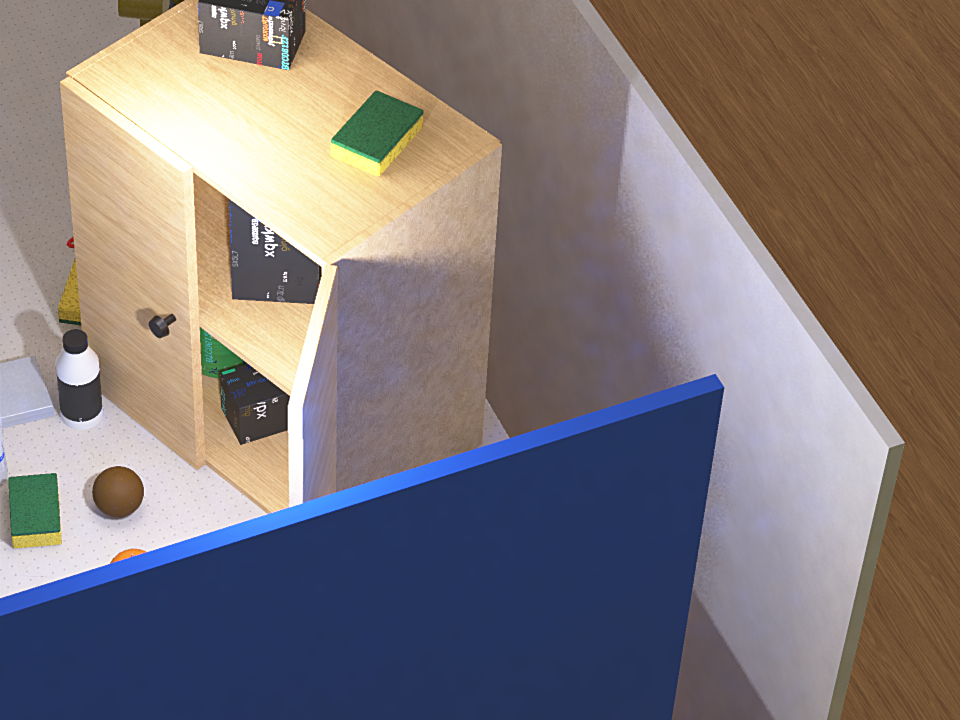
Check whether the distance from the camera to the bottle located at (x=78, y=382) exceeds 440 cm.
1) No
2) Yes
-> 1
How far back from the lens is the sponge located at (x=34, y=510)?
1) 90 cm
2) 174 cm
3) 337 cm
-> 3
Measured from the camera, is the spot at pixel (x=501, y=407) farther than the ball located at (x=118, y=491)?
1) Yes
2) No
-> 1
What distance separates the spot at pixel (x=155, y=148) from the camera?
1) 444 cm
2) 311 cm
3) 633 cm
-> 2
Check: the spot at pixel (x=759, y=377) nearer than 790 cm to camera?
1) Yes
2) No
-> 1
